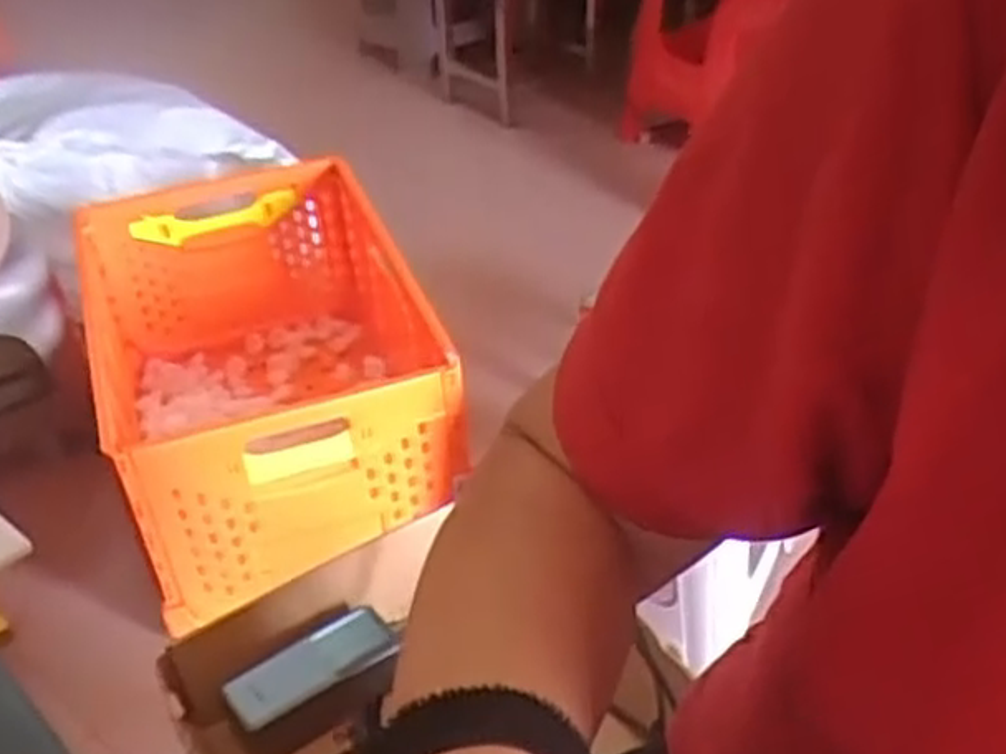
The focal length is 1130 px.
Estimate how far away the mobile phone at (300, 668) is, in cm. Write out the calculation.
Opposite edges: (233, 715), (395, 625)
True span across the view ≈ 13.7 cm
Span in pixels = sqrt((395 - 233)^2 + (715 - 625)^2) = 185 px
Distance = focal length * true span / span in pixels = 1130 * 13.7 / 185 = 83.7 cm
